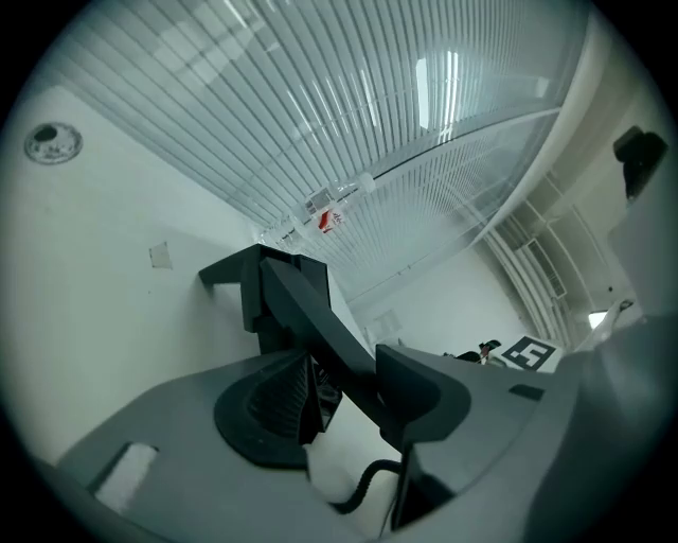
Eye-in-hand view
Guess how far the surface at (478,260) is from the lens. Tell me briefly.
2.04 m from the camera.
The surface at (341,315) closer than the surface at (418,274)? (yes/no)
yes
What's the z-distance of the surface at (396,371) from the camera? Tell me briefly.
Approximately 0.07 m.
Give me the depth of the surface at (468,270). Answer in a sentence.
I'd say 2.05 m.
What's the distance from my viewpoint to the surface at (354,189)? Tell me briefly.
Maybe 0.24 m.
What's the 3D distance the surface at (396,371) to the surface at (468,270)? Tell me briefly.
Just about 2.76 m.
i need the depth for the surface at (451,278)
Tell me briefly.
Roughly 2.09 m from the viewpoint.
